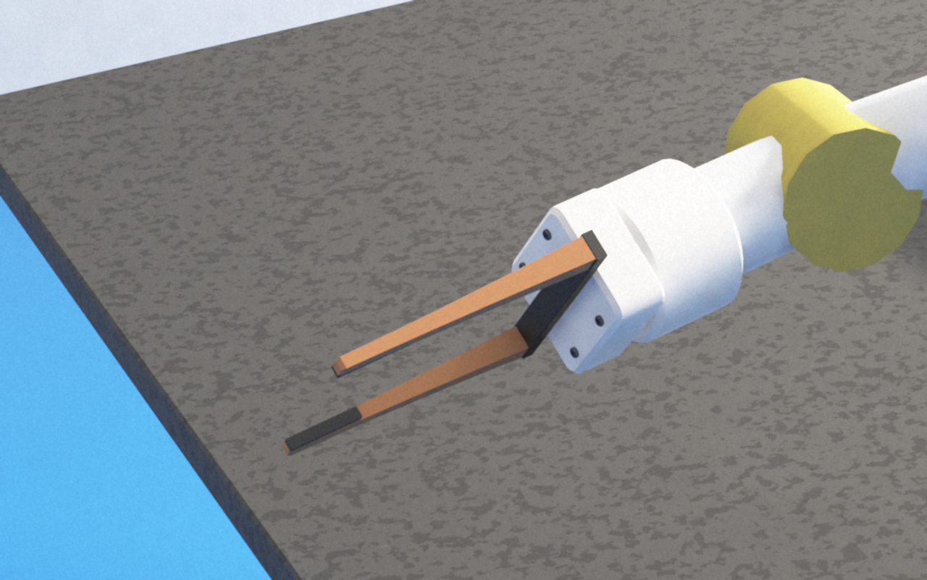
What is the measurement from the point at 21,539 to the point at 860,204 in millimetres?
2320

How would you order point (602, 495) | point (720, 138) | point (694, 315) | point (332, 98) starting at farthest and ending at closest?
point (332, 98) > point (720, 138) > point (602, 495) > point (694, 315)

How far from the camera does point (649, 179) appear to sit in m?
1.416

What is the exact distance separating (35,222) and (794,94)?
0.745 metres

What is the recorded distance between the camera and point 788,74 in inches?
85.32

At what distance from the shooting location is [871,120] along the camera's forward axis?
1.445m

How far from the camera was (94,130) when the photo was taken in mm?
2218

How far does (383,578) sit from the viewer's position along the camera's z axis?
1604 mm

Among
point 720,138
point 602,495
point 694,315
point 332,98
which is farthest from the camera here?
point 332,98

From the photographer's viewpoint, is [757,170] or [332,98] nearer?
[757,170]

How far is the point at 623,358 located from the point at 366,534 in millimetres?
220

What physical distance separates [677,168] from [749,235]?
43mm

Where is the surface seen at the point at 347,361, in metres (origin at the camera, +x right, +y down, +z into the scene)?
(-0.046, 0.028, 1.315)

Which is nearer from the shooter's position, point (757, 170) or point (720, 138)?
point (757, 170)

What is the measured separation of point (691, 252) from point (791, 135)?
8.2 cm

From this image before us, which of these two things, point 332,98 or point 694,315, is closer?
point 694,315

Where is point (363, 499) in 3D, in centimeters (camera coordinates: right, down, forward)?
(-5.1, 10.6, 168.3)

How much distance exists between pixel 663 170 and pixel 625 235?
0.149 ft

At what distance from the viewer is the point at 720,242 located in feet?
4.618

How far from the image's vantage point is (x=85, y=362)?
4.056m

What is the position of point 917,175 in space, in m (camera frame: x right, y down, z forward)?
(0.197, -0.050, 1.442)

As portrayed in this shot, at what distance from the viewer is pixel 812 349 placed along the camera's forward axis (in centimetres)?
178.3

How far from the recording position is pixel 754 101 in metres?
1.486
